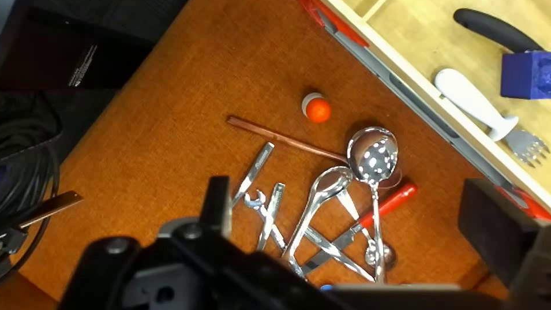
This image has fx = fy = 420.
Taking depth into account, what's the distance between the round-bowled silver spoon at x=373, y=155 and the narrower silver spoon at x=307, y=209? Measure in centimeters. 11.1 cm
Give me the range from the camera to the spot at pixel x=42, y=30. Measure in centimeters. 40.7 cm
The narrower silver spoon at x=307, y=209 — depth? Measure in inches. 21.1 in
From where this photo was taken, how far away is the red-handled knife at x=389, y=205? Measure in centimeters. 53.2 cm
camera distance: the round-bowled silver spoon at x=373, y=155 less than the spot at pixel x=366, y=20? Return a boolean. false
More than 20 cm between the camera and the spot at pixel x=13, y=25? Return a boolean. true
